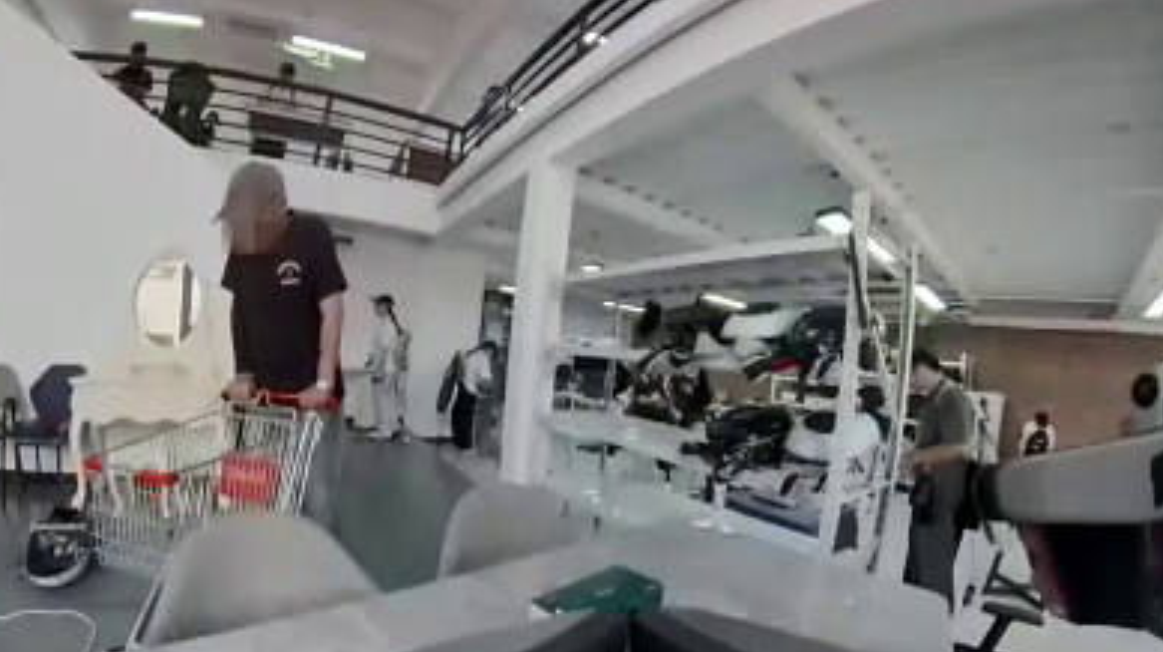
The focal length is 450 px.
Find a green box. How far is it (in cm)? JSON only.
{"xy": [596, 593], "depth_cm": 54.2}
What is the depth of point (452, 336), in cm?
600.8
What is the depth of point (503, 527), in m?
0.983
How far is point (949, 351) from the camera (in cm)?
570.9
